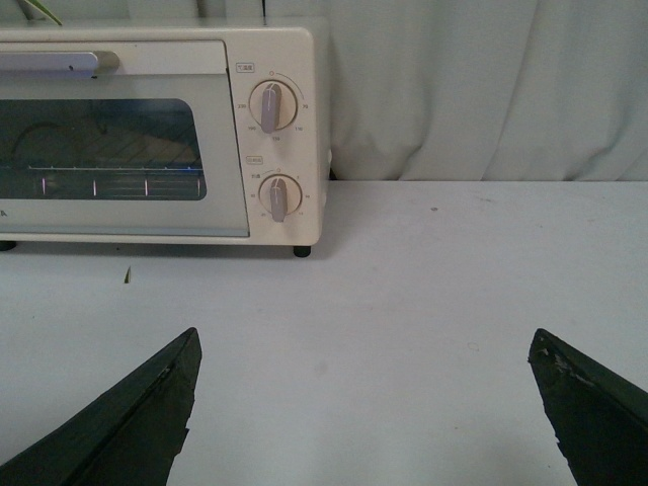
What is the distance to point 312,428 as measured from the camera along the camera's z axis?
24.5cm

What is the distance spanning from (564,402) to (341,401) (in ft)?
0.629

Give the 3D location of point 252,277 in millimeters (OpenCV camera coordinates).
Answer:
(-67, 28, 378)

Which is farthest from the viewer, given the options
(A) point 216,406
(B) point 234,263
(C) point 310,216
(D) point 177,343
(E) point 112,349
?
(B) point 234,263

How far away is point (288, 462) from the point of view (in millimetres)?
226

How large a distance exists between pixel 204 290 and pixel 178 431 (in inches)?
11.16

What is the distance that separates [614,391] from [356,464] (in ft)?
0.595

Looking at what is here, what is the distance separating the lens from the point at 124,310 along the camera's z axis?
33.8 cm

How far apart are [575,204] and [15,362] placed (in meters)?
0.607

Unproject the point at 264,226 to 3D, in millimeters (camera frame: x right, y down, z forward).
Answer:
(-53, -19, 360)

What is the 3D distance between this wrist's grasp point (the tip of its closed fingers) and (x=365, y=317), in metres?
0.236

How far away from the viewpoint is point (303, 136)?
31.5cm

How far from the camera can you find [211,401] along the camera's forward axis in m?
0.261

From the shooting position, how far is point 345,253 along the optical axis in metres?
0.416

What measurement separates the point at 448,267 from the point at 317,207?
14.5 centimetres

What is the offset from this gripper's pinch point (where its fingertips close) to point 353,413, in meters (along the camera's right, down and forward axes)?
(0.011, 0.082, 0.153)

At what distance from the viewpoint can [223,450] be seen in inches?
9.15

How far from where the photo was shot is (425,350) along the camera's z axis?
30.0 cm

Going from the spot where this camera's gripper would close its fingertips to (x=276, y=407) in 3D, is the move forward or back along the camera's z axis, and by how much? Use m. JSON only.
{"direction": "forward", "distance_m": 0.157}

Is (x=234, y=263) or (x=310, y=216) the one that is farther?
(x=234, y=263)

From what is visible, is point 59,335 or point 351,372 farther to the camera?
point 59,335

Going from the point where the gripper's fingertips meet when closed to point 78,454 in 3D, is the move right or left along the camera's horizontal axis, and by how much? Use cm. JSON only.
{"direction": "left", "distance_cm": 4.5}

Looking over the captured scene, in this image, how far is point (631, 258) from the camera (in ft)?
1.338

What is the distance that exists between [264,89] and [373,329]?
201 millimetres

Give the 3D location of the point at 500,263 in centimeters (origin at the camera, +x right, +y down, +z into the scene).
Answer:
(17.6, 1.6, 40.1)

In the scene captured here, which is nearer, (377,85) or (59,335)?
(59,335)

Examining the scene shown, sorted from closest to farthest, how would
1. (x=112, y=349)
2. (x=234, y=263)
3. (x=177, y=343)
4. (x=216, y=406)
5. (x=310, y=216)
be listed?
(x=177, y=343) < (x=216, y=406) < (x=112, y=349) < (x=310, y=216) < (x=234, y=263)
